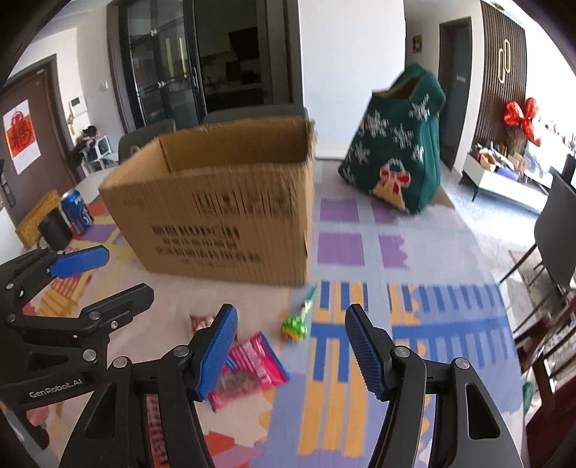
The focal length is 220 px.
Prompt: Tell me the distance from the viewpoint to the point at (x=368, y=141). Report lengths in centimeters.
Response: The image puts the point at (x=368, y=141) at a depth of 29.2 cm.

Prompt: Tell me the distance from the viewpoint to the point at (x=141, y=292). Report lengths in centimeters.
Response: The image puts the point at (x=141, y=292) at a depth of 11.1 cm.

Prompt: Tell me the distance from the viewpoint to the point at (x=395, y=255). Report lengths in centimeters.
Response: The image puts the point at (x=395, y=255) at a depth of 27.4 cm.

